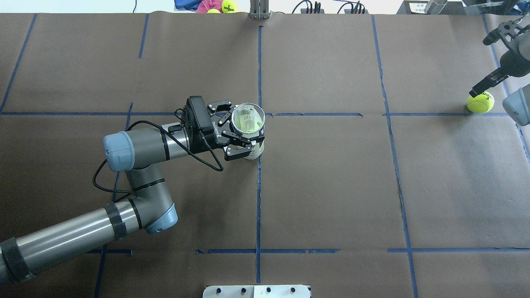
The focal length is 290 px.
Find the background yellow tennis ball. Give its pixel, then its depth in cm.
(227, 6), 112.2 cm
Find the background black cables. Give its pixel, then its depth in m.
(317, 9), 1.106 m
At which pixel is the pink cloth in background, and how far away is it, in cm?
(205, 5), 115.9 cm
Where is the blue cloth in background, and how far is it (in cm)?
(179, 5), 117.6 cm
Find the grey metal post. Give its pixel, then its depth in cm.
(259, 9), 99.1 cm
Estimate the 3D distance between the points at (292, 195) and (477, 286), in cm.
51.6
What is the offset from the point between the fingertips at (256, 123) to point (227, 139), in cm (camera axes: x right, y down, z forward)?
-6.2, 4.1, -5.5
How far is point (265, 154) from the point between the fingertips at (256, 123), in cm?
17.2
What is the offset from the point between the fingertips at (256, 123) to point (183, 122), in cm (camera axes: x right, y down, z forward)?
-14.4, 0.8, -11.6
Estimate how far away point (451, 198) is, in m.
0.806
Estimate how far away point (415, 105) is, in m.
0.909
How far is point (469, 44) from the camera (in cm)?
98.9
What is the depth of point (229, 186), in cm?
81.8
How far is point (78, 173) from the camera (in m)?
0.824
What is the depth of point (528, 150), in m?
0.859
